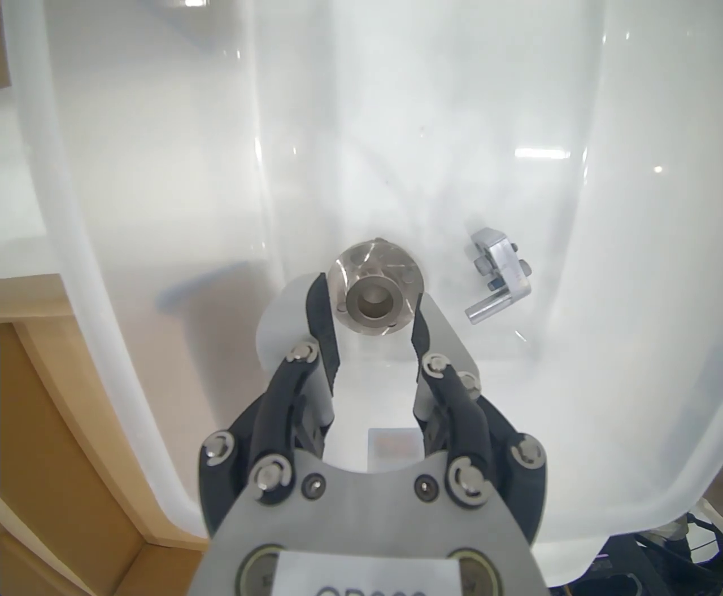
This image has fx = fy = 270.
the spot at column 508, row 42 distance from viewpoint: 0.12 metres
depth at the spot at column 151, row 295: 0.08 metres
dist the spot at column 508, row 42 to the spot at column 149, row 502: 0.44 metres
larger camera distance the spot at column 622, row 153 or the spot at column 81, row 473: the spot at column 81, row 473
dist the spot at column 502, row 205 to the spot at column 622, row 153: 0.07 metres
